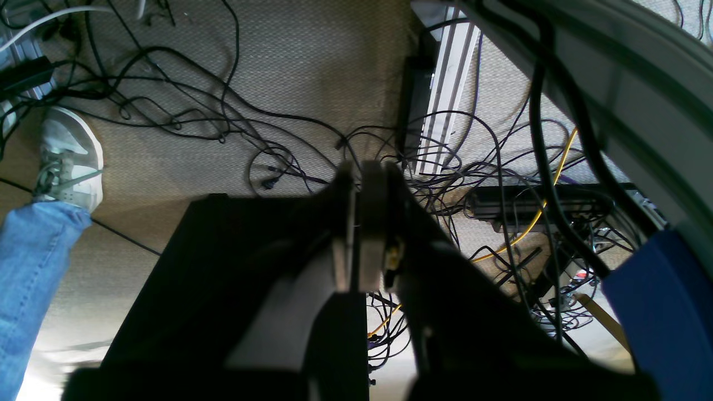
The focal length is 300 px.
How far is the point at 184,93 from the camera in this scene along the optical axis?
2.010 ft

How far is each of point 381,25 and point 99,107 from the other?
611 millimetres

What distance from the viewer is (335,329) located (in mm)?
513

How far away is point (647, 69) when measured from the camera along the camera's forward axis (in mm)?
148

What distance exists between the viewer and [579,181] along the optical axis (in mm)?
806

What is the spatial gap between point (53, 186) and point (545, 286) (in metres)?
1.408

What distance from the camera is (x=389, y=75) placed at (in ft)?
1.914

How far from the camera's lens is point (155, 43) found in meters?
0.549

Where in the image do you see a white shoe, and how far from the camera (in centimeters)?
(69,162), 67.0 centimeters

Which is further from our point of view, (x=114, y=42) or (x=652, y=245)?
(x=114, y=42)

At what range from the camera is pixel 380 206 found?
9.4 cm

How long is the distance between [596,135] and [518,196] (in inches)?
26.69

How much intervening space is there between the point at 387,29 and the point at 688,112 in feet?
1.610

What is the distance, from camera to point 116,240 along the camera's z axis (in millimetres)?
881

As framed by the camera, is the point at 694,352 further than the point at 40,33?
No

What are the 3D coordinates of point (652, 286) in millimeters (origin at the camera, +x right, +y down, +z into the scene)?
(127, 36, 131)

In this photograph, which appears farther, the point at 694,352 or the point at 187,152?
the point at 187,152

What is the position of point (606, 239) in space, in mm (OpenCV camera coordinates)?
(715, 106, 879)
